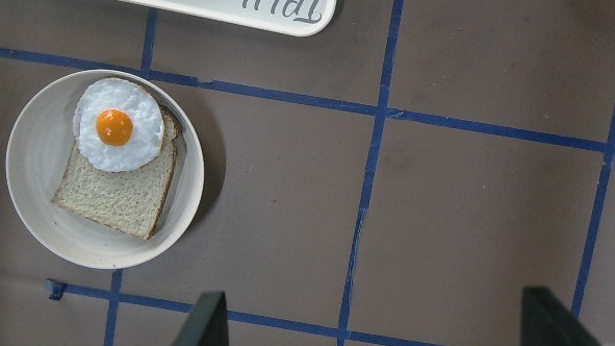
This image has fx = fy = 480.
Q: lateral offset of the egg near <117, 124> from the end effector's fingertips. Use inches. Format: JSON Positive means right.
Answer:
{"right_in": -8.8}
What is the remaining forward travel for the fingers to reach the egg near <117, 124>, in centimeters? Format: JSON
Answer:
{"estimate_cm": 30.7}
